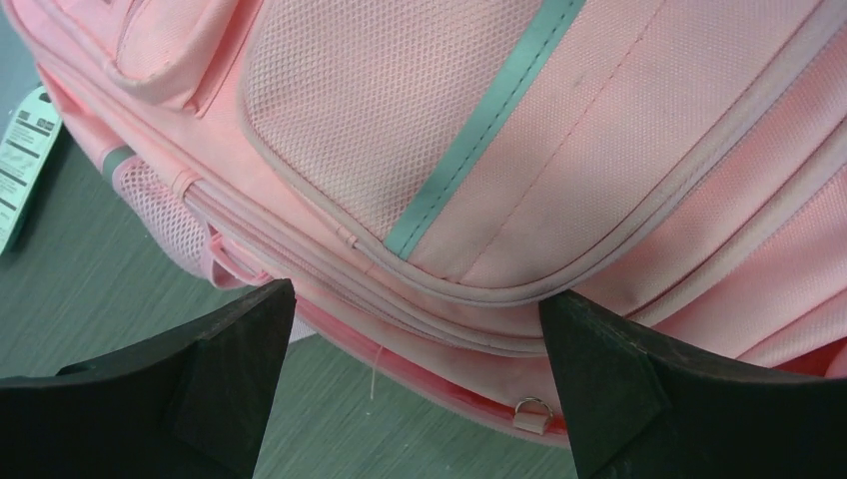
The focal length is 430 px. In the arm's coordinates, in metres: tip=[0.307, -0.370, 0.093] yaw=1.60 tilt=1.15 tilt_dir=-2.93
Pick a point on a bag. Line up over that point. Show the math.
Bag: pixel (450, 159)
Where the gripper would land: (414, 293)
Error right in the picture ≈ 0.023 m
Error up in the picture ≈ 0.035 m
Picture right, in the arm's axes = (cos(yaw), sin(yaw)) = (cos(1.60), sin(1.60)) = (-0.029, 1.000)
Picture up, in the arm's axes = (-sin(yaw), cos(yaw)) = (-1.000, -0.029)
Move = error right * picture right + error up * picture up = 0.023 * (-0.029, 1.000) + 0.035 * (-1.000, -0.029) = (-0.036, 0.022) m
Target = tip + move = (0.307, -0.370) + (-0.036, 0.022) = (0.271, -0.348) m
Distance to move = sqrt((-0.036)^2 + 0.022^2) = 0.042 m
Already lined up (within 0.02 m)? 0.042 >= 0.02, so no
